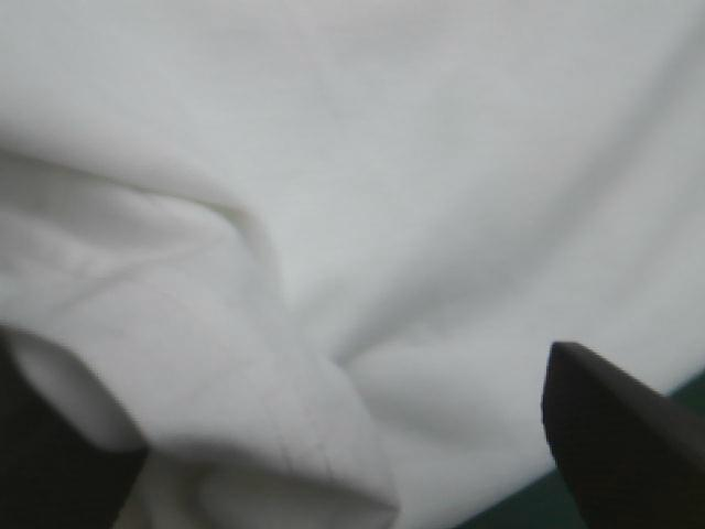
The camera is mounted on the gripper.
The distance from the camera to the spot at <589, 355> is 109 millimeters.
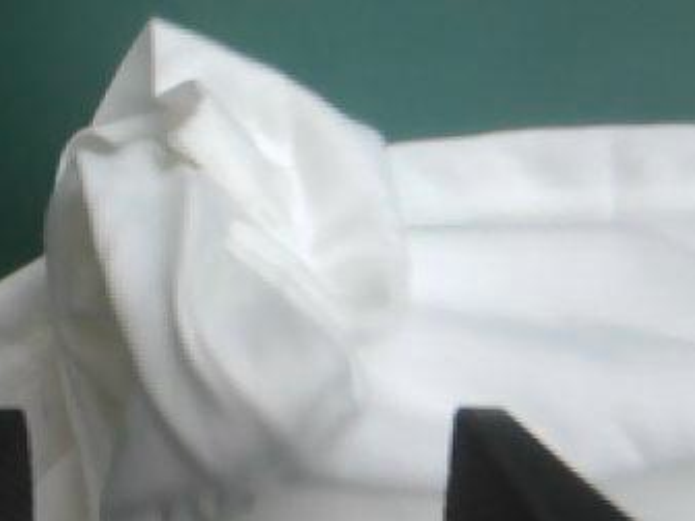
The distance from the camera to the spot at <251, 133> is 241 millimeters.
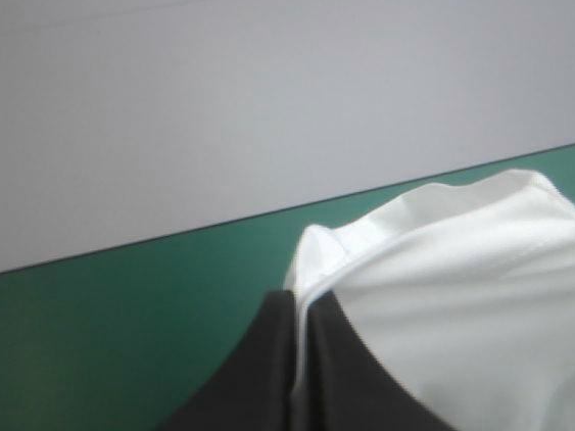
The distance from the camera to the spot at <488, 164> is 397 millimeters.
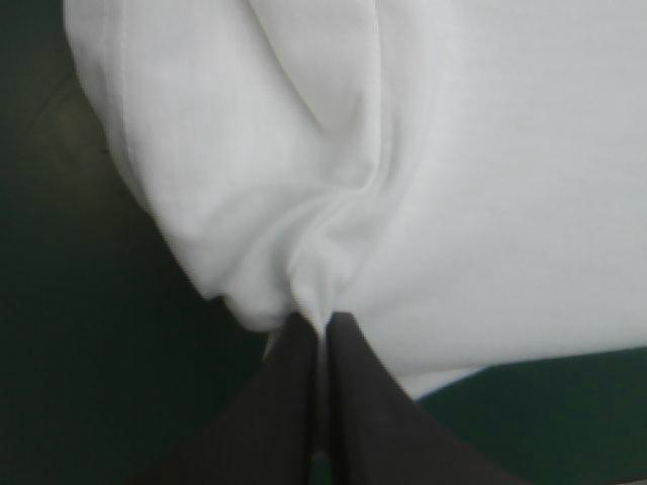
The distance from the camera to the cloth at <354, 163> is 146 millimeters.
